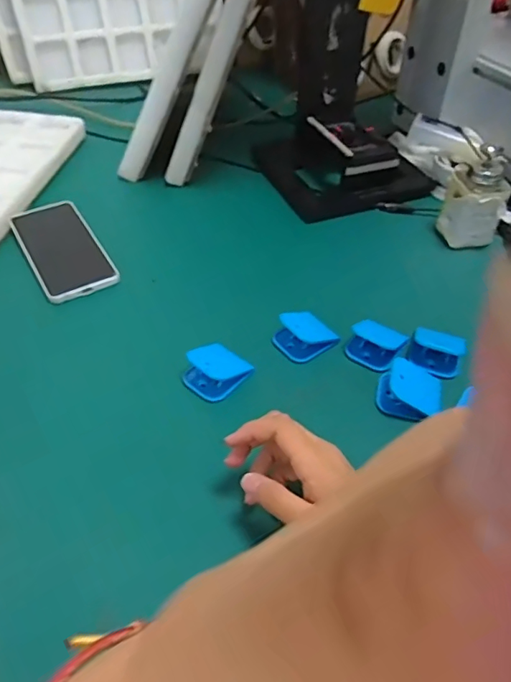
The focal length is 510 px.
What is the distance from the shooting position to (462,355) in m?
0.486

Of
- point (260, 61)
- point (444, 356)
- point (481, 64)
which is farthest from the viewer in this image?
point (260, 61)

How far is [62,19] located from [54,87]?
10.7cm

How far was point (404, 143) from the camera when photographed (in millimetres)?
782

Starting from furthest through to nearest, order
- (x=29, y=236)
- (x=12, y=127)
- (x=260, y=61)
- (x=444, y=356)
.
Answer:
(x=260, y=61), (x=12, y=127), (x=29, y=236), (x=444, y=356)

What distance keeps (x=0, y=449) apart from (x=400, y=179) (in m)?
0.620

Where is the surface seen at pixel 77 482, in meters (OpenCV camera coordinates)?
(-0.170, 0.135, 0.490)

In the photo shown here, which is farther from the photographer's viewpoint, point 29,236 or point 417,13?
point 417,13

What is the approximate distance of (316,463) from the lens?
34.0 centimetres

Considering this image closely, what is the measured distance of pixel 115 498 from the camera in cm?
49.5

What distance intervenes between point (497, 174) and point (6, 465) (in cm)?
59.6

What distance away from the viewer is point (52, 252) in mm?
590

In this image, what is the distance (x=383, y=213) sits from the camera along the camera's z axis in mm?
691

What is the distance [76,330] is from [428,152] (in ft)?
1.784

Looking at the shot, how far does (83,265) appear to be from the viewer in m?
0.575

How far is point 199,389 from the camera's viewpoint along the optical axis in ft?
1.555

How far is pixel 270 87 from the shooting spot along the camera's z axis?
94.1cm

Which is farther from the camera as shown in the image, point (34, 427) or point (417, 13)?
point (417, 13)

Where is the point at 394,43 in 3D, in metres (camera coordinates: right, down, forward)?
(0.243, -0.521, 0.904)

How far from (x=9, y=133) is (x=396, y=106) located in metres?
0.579

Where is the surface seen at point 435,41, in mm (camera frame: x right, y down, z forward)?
(240, -399, 688)

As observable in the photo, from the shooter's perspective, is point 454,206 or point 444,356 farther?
point 454,206

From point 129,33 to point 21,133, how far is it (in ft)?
1.044
